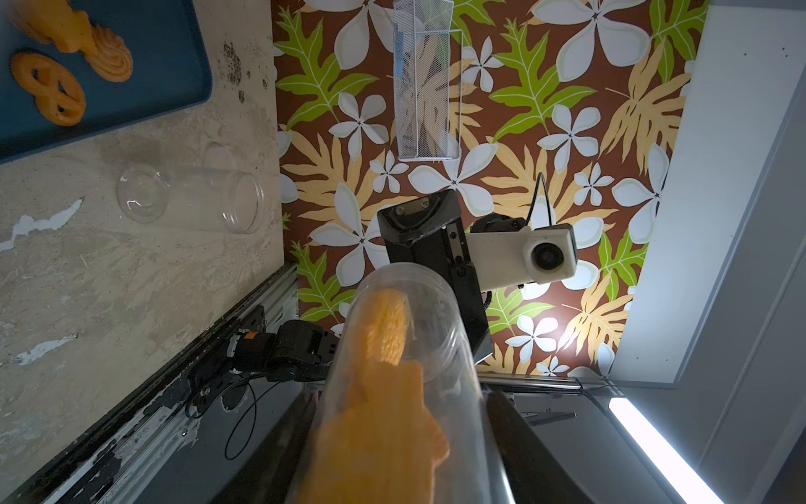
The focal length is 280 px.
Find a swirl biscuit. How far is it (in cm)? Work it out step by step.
Pixel: (110, 57)
Opposite edges: (103, 78), (116, 34)
Span in the image = sqrt((116 - 103)**2 + (78 - 34)**2) = 46 px
Actual span ~ 4.0 cm
Depth = focal length * actual span / span in the image = 280 * 4.0 / 46 = 24.3 cm
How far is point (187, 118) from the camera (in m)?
0.365
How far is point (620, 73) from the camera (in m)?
0.638
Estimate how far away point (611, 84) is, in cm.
64.3
